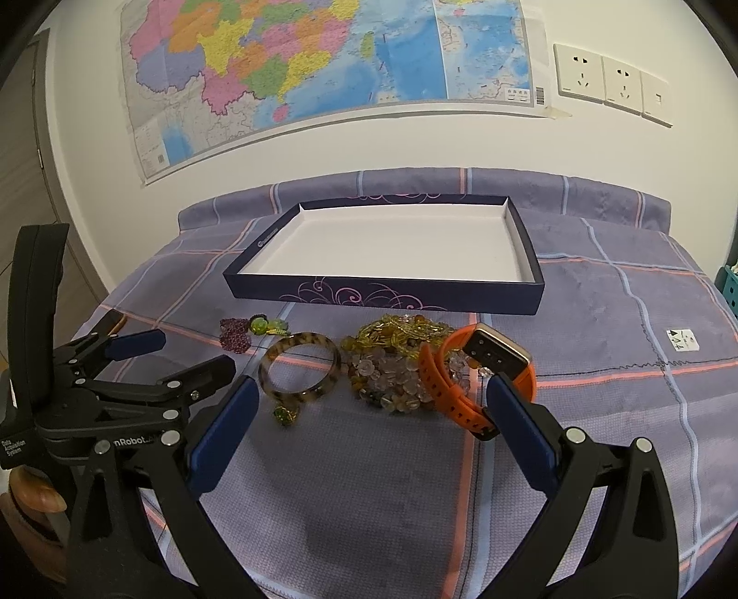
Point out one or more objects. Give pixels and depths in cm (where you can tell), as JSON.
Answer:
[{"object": "orange watch", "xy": [443, 383], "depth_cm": 13.3}, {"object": "shallow dark blue box", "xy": [383, 290], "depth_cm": 22.5}, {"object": "small green stone", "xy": [285, 415], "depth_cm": 16.0}, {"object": "white tag", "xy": [682, 341]}, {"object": "purple bead bracelet", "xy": [234, 335]}, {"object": "tortoiseshell bangle", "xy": [299, 339]}]

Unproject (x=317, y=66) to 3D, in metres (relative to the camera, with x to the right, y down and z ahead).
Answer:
(-0.089, -0.372, 0.339)

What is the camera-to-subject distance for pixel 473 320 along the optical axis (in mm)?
209

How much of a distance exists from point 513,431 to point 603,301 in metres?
0.20

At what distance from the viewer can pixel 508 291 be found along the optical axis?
19.3 centimetres

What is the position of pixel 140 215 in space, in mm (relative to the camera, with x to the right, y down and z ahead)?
(-745, -261, 656)

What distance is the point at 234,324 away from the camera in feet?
0.81

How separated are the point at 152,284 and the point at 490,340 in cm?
46.3

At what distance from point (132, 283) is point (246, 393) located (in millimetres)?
467

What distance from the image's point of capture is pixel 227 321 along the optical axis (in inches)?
9.87

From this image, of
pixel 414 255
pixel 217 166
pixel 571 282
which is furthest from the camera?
pixel 217 166

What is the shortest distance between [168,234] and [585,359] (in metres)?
0.94

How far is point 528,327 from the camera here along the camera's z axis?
0.629ft

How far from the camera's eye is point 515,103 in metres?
0.31

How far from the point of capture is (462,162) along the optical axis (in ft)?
1.30

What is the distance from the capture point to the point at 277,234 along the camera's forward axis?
359mm

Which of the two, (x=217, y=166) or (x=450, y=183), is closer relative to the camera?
(x=450, y=183)

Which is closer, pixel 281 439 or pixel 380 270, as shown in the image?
pixel 281 439
